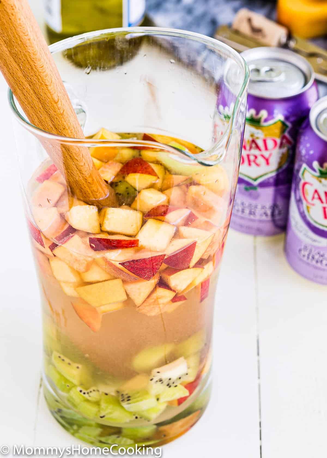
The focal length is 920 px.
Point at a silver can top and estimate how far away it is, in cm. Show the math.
Position in the image: (277, 72)
Edges: (248, 66), (312, 80)
Size in pixels = √((312 − 248)² + (80 − 66)²) = 66 px
Real size ≈ 4.5 cm
Distance from the camera = focal length × real size ÷ size in pixels = 920 × 4.5 ÷ 66 = 62.7 cm
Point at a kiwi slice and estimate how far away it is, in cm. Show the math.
Position in the image: (152, 357)
Edges: (133, 367), (174, 345)
Size in pixels = √((174 − 133)² + (367 − 345)²) = 47 px
Real size ≈ 2.6 cm
Distance from the camera = focal length × real size ÷ size in pixels = 920 × 2.6 ÷ 47 = 50.9 cm
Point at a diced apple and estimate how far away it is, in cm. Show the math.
Position in the image: (103, 292)
Edges: (79, 294), (124, 291)
Size in pixels = √((124 − 79)² + (294 − 291)²) = 45 px
Real size ≈ 2.3 cm
Distance from the camera = focal length × real size ÷ size in pixels = 920 × 2.3 ÷ 45 = 47.0 cm
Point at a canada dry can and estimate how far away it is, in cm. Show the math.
Position in the image: (271, 138)
Edges: (257, 234), (283, 49)
Size in pixels = √((283 − 257)² + (234 − 49)²) = 187 px
Real size ≈ 12.8 cm
Distance from the camera = focal length × real size ÷ size in pixels = 920 × 12.8 ÷ 187 = 63.0 cm
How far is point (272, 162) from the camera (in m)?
0.632
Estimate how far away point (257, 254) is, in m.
0.661
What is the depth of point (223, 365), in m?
0.586
